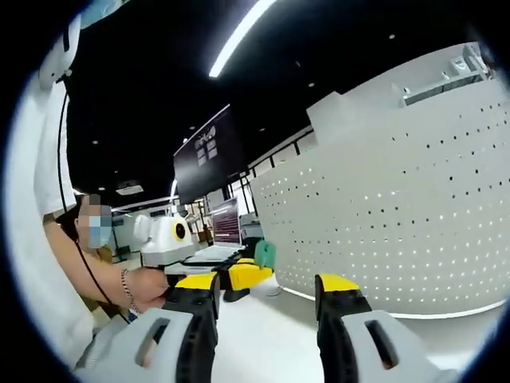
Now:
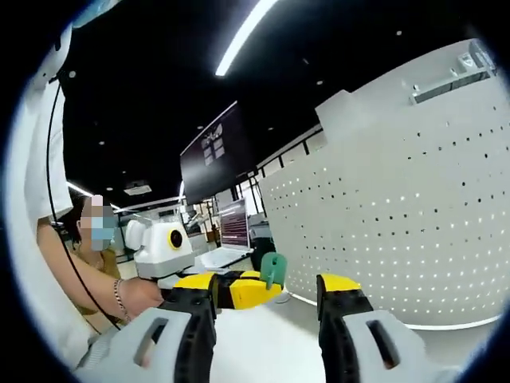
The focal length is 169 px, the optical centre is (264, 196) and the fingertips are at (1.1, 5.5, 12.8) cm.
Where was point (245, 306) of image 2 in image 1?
[242, 286]
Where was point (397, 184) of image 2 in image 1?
[386, 181]
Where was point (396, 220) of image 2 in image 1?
[387, 213]
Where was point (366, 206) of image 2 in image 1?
[356, 201]
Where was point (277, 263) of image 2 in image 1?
[268, 250]
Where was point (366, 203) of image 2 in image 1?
[356, 198]
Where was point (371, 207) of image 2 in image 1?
[362, 201]
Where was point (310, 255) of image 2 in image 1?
[304, 250]
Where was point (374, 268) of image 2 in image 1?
[367, 260]
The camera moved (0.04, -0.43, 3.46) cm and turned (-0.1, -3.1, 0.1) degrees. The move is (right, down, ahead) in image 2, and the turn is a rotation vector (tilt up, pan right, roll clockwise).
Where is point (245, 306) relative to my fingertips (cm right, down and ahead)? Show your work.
Match in image 1: (242, 286)
Lens distortion: too large to triangulate
Estimated depth ≈ 13.4 cm
Right of the camera ≈ -1.8 cm
Down from the camera ≈ 10.3 cm
Offset = (right, down, depth) - fingertips = (-1.8, 10.3, 13.4) - (1.1, 5.5, 12.8) = (-2.9, 4.8, 0.6) cm
Between the fingers? no
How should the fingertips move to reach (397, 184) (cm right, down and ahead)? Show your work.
Match in image 1: (386, 181)
Lens distortion: too large to triangulate
Estimated depth ≈ 18.5 cm
Right of the camera ≈ 18.8 cm
Down from the camera ≈ -1.6 cm
Offset = (right, down, depth) - fingertips = (18.8, -1.6, 18.5) - (1.1, 5.5, 12.8) = (17.7, -7.1, 5.7) cm
Between the fingers? no
